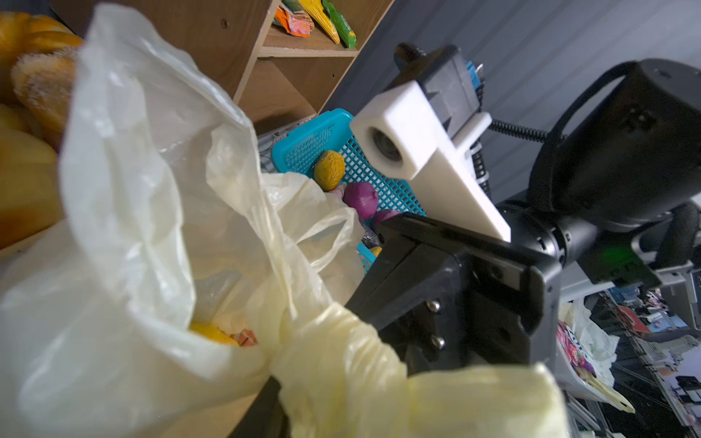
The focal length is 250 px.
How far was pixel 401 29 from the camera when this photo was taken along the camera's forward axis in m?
0.53

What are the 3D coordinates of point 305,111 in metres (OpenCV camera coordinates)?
(-0.102, -0.225, 0.551)

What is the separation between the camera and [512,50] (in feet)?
1.63

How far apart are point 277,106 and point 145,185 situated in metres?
0.48

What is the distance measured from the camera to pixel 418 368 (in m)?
0.08

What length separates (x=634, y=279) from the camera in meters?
0.15

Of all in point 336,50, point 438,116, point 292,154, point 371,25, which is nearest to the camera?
point 438,116

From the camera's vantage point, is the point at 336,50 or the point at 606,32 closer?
the point at 336,50

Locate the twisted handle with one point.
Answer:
(341,360)

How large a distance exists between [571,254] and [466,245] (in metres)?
0.08

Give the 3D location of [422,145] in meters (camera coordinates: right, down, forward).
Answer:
(0.029, -0.027, 0.097)

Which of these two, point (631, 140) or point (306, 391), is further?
point (631, 140)

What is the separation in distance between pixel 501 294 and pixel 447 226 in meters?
0.04

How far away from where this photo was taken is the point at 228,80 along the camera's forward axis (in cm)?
27.0

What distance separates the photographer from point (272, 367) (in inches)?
2.87

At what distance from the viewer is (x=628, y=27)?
1.441 feet

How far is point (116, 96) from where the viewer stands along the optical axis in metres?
0.06

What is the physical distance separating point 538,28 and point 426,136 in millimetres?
590
